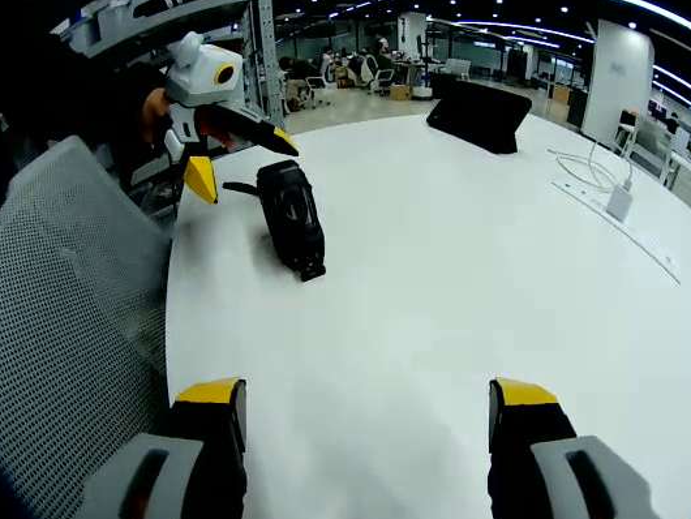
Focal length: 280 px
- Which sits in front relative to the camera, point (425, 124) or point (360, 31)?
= point (425, 124)
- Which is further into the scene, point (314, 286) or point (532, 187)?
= point (532, 187)
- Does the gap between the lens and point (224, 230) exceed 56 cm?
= no
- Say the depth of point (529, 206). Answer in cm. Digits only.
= 31.2
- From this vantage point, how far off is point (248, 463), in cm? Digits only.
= 13.3
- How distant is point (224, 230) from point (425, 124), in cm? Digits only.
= 53.2
